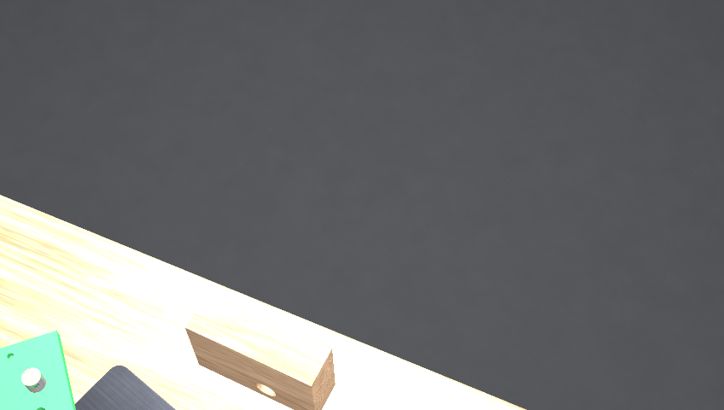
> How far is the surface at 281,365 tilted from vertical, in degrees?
90
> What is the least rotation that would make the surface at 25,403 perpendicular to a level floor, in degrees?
90
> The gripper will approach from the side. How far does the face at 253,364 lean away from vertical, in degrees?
0
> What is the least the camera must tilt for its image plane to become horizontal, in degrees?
32
